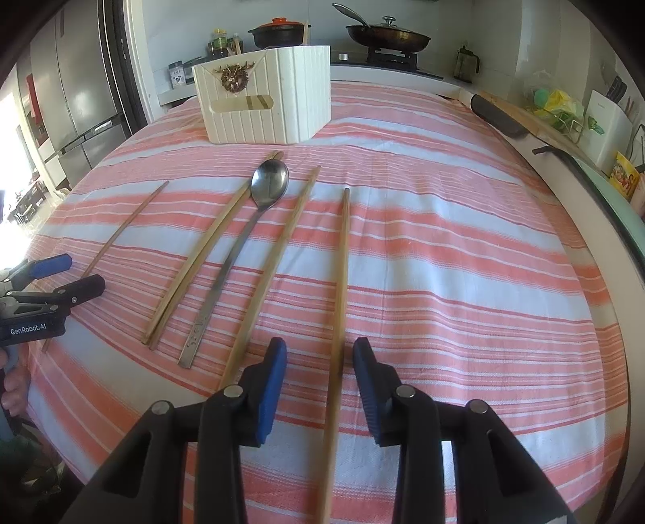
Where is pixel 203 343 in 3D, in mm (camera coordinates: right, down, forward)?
(-64, 36, 125)

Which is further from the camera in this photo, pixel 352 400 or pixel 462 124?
pixel 462 124

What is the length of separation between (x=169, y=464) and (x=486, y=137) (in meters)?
0.551

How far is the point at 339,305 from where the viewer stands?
0.139 meters

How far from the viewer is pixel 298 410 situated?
10.5cm

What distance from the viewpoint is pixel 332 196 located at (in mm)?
199

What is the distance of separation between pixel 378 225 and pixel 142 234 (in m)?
0.206

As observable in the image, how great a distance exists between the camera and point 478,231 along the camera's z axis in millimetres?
173

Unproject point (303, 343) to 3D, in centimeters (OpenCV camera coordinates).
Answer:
(-0.8, 3.4, 12.6)

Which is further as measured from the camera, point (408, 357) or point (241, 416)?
point (408, 357)

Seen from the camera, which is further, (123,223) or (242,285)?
(123,223)

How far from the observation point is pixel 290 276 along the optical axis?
15.2 centimetres

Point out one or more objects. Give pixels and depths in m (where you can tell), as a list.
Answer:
- black pot [278,34]
- cream utensil box [265,105]: 0.228 m
- metal spoon [241,241]: 0.170 m
- fridge [72,88]
- pan [386,38]

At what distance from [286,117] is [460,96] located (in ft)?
2.032

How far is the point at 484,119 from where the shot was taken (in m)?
0.376

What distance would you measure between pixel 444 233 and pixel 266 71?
24.0cm

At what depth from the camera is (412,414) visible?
64mm

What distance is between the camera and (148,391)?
0.345ft
